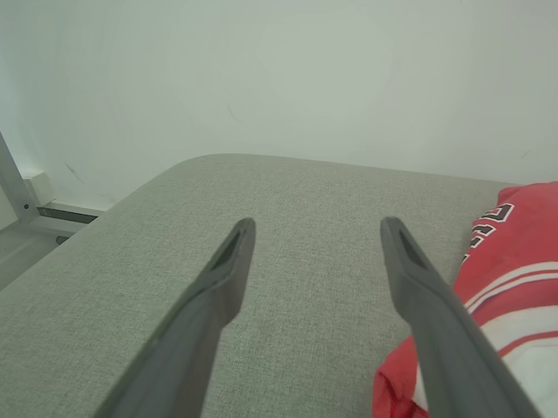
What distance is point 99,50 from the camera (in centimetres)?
66.5

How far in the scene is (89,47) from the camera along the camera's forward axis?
0.669 m

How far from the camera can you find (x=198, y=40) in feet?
1.991

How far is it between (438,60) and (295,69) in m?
0.256

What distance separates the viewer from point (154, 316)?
0.235 metres

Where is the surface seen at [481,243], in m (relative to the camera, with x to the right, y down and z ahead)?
(0.165, 0.028, 0.234)

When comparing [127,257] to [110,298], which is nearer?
[110,298]

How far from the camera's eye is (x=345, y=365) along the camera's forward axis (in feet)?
0.633

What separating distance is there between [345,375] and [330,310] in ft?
0.159

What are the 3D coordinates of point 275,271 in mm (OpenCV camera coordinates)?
(-3, 52, 262)

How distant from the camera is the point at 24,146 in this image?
2.760 feet

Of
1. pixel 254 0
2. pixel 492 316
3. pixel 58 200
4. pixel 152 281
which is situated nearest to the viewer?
pixel 492 316

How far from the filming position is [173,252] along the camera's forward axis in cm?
29.5

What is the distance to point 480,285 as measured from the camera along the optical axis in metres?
0.193

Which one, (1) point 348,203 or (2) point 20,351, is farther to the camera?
(1) point 348,203

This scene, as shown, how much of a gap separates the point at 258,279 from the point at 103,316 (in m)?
0.118

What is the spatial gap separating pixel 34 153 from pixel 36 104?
14.0cm

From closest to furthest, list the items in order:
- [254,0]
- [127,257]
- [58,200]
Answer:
[127,257] < [254,0] < [58,200]

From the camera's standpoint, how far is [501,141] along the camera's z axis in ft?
1.770

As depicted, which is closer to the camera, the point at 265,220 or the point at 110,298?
the point at 110,298

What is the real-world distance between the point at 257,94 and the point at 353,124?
7.78 inches

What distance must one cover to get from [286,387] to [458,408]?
0.506 feet

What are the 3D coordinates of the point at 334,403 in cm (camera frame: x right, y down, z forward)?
(3.3, 11.6, 17.6)
